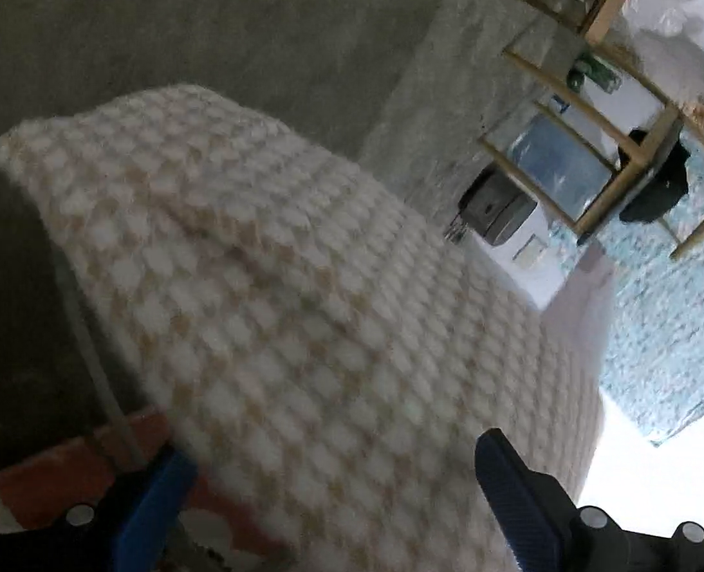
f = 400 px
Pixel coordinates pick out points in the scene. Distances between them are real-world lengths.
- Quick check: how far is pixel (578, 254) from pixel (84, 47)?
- Straight line: 5.4 feet.
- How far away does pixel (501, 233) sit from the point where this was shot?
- 4.2 feet, roughly.
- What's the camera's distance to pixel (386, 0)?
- Somewhere near 1.4 feet.
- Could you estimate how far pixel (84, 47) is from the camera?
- I'd estimate 0.7 feet.
